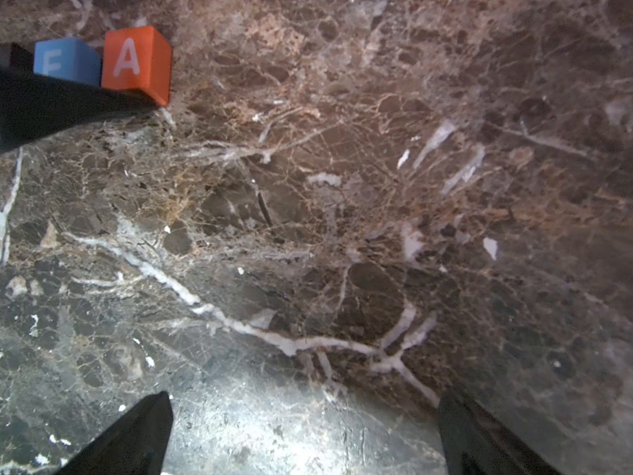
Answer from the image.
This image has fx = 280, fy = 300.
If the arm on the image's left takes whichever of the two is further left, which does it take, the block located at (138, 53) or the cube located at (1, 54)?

the cube

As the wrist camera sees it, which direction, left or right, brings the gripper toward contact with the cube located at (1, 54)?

left

